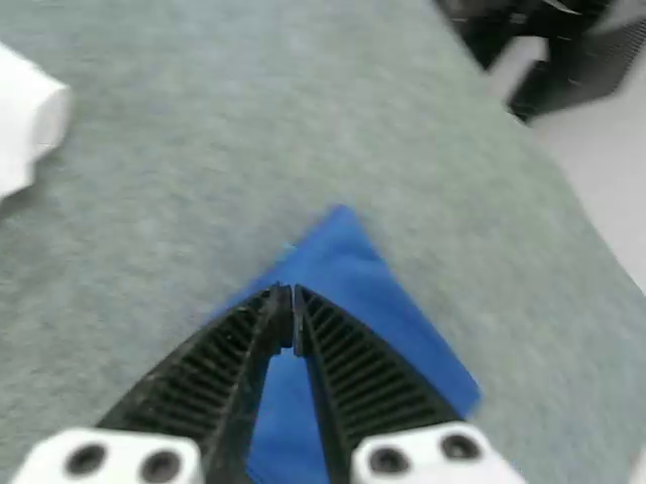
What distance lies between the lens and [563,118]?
1029 millimetres

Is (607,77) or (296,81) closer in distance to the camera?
(296,81)

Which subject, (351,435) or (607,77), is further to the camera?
(607,77)

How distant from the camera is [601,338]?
444mm

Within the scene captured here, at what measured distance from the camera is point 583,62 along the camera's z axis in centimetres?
111.9

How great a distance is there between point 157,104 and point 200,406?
0.24m

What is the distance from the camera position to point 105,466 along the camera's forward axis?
7.0 centimetres

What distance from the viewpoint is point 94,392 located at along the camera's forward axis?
0.27 metres

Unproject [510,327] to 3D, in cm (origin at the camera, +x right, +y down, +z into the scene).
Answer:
(16.6, 7.8, 39.6)

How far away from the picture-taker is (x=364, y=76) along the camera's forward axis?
340 mm

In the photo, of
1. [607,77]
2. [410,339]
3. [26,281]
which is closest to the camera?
[26,281]

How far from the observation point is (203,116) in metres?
0.29

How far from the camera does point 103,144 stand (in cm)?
27.1

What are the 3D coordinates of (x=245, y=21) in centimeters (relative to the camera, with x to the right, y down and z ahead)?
(-4.7, -14.3, 30.5)

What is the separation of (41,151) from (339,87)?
195 millimetres

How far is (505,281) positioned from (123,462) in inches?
14.79

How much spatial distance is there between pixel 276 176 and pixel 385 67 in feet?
0.40

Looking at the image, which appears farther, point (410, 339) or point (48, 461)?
point (410, 339)

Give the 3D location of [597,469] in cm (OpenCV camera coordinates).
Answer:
(27.0, 22.5, 44.1)

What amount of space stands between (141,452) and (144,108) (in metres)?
0.25

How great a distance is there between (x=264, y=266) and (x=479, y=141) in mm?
211

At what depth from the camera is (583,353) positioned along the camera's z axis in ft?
1.42

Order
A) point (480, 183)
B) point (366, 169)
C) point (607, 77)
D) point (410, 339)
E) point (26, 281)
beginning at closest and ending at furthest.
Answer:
1. point (26, 281)
2. point (410, 339)
3. point (366, 169)
4. point (480, 183)
5. point (607, 77)
